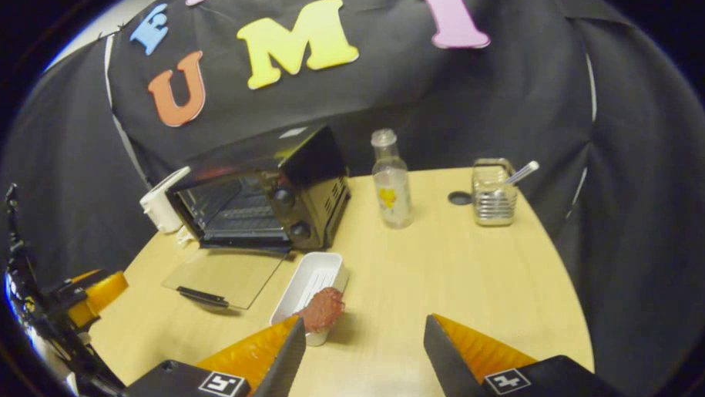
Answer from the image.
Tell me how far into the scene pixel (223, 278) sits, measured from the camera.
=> 42.4 cm
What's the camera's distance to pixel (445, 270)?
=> 34.0 cm
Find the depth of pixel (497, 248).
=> 34.7 cm
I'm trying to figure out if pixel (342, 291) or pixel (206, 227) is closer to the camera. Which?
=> pixel (342, 291)
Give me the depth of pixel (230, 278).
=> 41.8 cm
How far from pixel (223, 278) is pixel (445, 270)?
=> 41.6 cm
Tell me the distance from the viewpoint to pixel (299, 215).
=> 37.8 cm
